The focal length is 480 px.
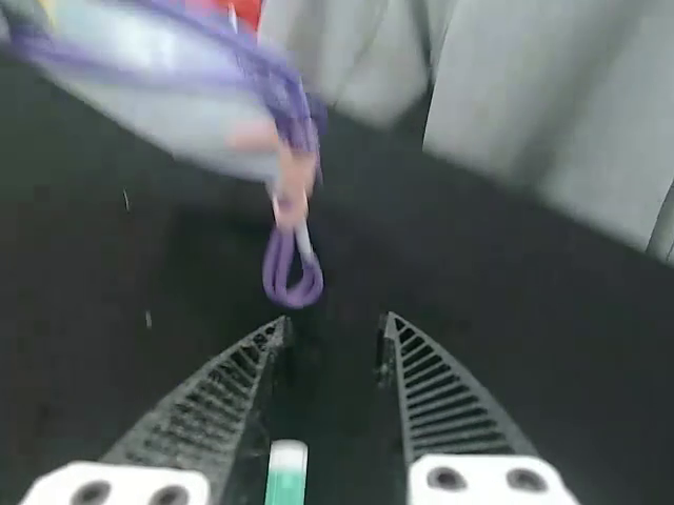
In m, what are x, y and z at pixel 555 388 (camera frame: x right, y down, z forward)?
(0.137, 0.087, 0.292)

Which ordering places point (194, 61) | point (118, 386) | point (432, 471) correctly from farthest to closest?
point (118, 386)
point (194, 61)
point (432, 471)

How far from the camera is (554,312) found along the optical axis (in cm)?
32.6

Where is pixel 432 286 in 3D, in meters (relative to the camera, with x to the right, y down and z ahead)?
(0.072, 0.028, 0.338)

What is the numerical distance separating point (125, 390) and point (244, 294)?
0.093 m

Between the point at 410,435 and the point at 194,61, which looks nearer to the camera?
the point at 410,435

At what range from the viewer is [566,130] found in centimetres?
60.4

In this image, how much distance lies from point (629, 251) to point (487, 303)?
0.128m

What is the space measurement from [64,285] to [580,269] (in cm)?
36.5

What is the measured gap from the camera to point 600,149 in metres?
0.594

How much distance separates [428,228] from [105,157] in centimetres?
27.8

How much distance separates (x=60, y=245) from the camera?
34.8 cm

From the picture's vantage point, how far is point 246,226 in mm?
369

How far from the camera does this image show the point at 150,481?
74 mm

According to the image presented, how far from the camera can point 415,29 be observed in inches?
25.17

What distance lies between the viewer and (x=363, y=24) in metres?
0.650

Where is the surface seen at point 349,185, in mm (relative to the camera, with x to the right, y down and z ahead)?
(16, -52, 403)

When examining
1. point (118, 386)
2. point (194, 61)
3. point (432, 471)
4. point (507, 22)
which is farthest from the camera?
point (507, 22)

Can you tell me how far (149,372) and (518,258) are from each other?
26.6cm

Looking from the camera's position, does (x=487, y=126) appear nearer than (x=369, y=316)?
No

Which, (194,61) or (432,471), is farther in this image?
(194,61)

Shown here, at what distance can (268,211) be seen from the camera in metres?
0.382

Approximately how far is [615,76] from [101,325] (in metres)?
0.575
